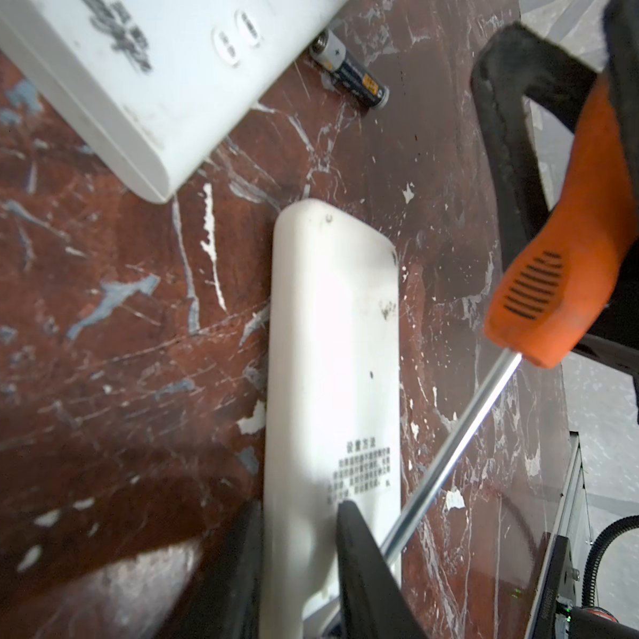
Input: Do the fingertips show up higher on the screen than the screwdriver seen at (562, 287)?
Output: no
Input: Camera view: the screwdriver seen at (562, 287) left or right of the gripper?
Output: right
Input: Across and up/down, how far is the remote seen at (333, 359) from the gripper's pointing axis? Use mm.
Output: 11 millimetres to the right, 33 millimetres up
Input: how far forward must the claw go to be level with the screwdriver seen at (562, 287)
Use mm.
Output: 16 millimetres
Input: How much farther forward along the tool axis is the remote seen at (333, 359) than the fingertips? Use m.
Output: 0.024 metres
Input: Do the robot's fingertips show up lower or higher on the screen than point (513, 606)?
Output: higher
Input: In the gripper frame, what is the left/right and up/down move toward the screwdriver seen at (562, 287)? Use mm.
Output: 64 millimetres to the right, 56 millimetres up
